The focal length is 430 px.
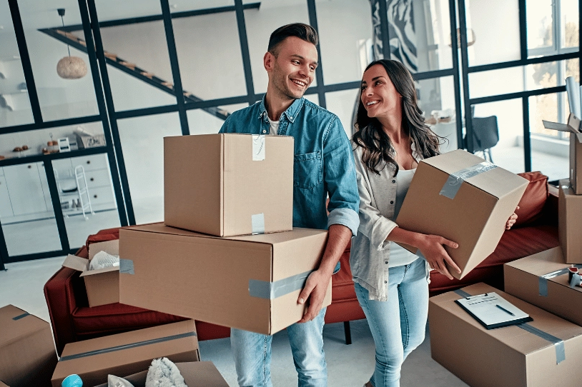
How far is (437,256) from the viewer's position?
1.18 metres

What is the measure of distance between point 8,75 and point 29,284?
6.20ft

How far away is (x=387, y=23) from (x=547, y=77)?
1.61m

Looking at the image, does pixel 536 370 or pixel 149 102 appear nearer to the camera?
pixel 536 370

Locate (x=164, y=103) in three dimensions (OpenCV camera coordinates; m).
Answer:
(-1.18, -0.84, 4.00)

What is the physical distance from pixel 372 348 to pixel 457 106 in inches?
110

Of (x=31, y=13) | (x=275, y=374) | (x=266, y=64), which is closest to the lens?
(x=266, y=64)

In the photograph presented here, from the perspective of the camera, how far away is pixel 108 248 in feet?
7.43

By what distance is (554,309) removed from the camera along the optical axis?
5.47ft

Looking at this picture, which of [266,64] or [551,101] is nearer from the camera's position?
[266,64]

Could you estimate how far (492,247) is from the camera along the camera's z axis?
4.29 feet

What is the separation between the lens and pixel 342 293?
2.02 metres

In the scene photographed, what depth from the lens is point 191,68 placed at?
12.9 feet

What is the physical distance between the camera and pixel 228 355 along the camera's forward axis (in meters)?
2.19

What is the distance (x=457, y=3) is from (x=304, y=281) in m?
3.85

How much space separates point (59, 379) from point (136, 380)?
32cm

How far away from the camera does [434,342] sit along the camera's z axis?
1.91 m

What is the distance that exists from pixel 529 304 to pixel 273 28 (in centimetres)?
315

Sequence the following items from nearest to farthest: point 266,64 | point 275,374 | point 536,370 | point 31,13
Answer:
1. point 266,64
2. point 536,370
3. point 275,374
4. point 31,13

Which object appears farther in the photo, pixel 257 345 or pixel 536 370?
pixel 536 370

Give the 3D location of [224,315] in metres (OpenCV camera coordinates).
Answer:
(-0.15, 0.27, 0.95)

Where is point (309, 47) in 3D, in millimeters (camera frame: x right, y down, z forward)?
(50, -386, 1129)

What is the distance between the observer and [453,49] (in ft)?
13.1
